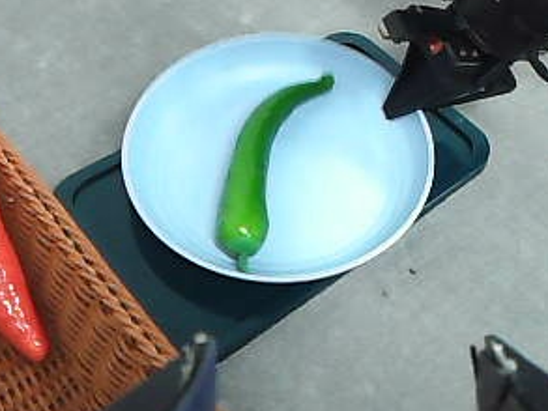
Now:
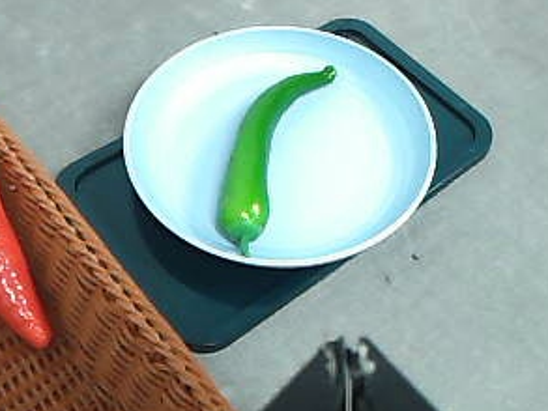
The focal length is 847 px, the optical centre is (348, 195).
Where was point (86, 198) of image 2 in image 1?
[85, 211]
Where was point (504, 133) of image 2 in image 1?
[501, 148]
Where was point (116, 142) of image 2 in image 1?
[115, 155]
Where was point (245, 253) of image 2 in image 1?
[244, 268]
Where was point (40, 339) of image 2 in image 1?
[36, 352]
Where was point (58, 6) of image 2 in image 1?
[58, 19]
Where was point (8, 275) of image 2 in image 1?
[5, 287]
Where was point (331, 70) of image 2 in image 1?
[329, 78]
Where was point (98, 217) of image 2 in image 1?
[96, 230]
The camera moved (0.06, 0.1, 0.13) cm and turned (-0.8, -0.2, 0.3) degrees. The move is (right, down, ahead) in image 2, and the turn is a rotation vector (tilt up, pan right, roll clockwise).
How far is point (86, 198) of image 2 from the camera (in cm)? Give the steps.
In image 1: (85, 211)
Lens distortion: small
Corrected for the turn = (85, 211) rotated by (0.8, 0.2, -0.3) degrees = (88, 201)
Disparity in y = 201 - 198 = 3 px, too small to triangulate
Depth ≈ 53.2 cm
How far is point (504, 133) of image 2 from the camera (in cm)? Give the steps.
In image 1: (501, 148)
Lens distortion: small
Corrected for the turn = (501, 148) rotated by (0.8, 0.2, -0.3) degrees = (504, 135)
Disparity in y = 135 - 133 = 2 px, too small to triangulate
Depth ≈ 59.9 cm
